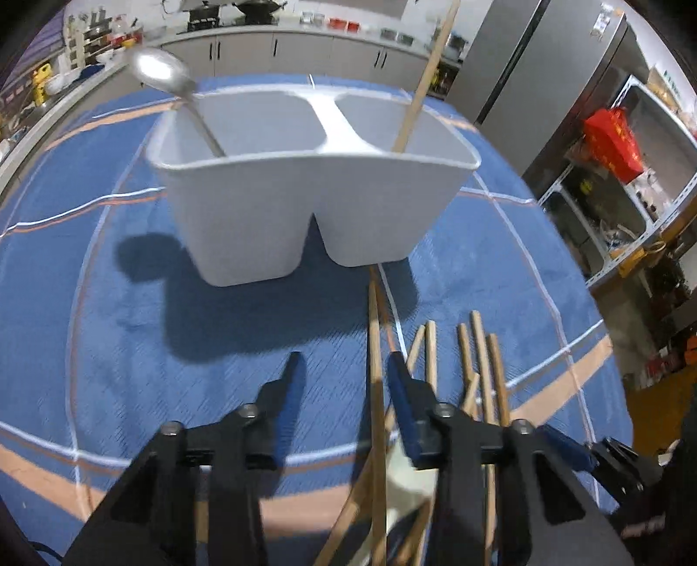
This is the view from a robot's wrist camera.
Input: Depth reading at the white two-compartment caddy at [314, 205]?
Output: 11.1 centimetres
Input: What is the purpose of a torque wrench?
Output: A torque wrench is used to tighten a fastener to a specified torque.
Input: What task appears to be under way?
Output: It appears that utensils are being sorted into the compartments of a container.
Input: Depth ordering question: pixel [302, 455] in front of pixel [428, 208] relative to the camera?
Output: Yes
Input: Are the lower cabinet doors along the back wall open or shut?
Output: The cabinet doors along the back wall are shut.
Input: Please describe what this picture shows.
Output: A black gripper is positioned over a table with a blue striped cloth, on which there are a white divided container and several wooden-handled utensils, with a kitchen in the background.
